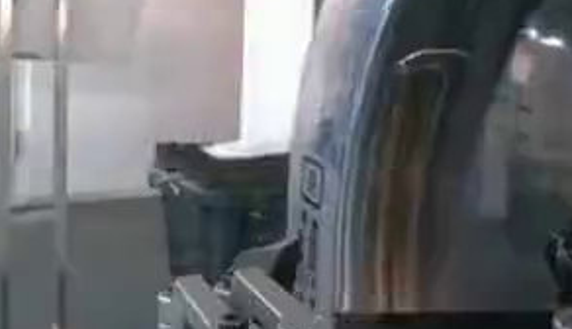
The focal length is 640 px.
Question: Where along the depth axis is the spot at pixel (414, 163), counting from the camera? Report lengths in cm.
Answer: 27.0 cm

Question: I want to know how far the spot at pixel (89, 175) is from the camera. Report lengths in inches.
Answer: 124.0 in

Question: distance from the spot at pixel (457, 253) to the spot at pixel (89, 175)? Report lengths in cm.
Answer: 301.1 cm

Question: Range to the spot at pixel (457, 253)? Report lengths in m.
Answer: 0.299 m

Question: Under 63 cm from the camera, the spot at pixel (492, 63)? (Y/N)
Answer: Y

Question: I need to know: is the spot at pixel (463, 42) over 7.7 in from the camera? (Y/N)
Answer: Y

